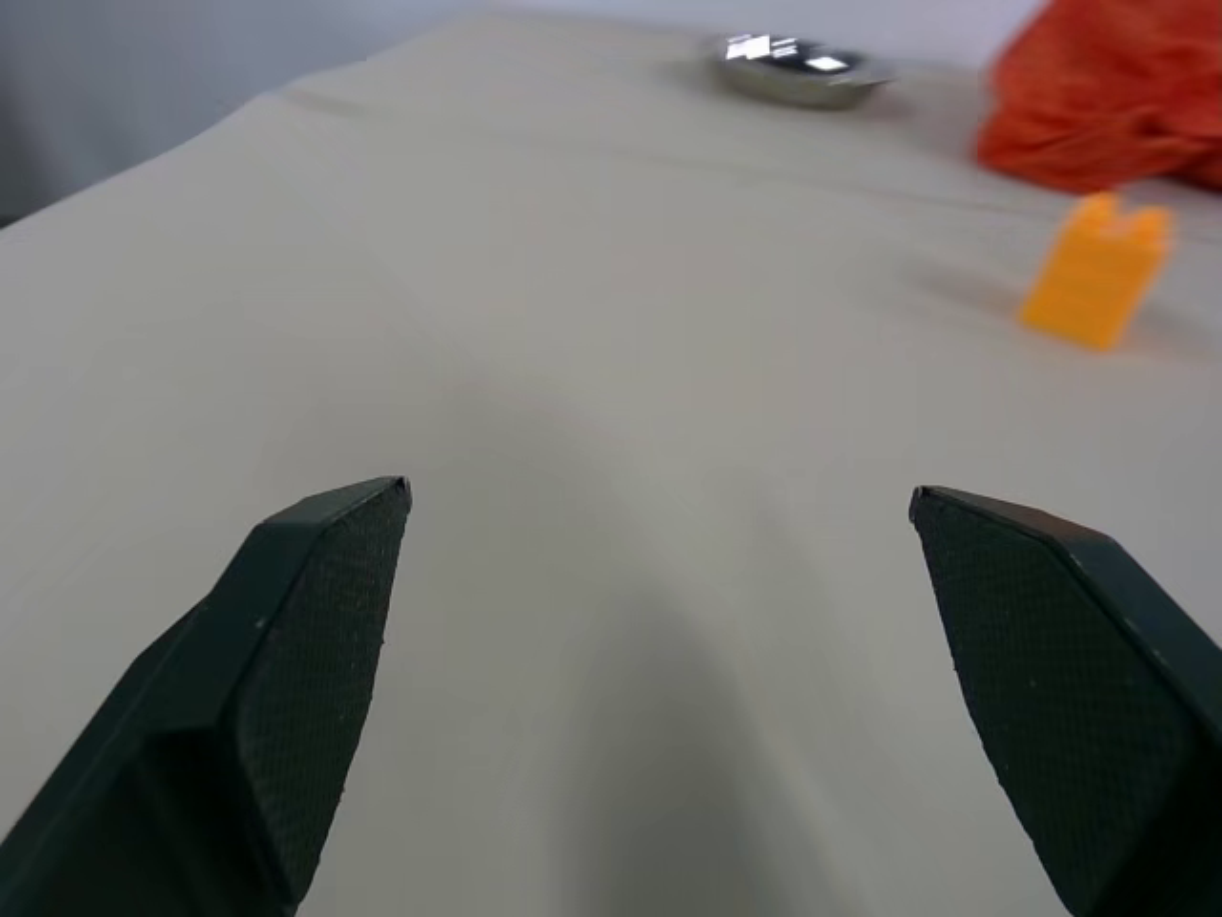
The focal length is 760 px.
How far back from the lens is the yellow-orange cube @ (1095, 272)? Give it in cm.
~25.2 cm

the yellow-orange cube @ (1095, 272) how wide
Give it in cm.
~3.3 cm

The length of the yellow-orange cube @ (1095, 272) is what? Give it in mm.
~49 mm

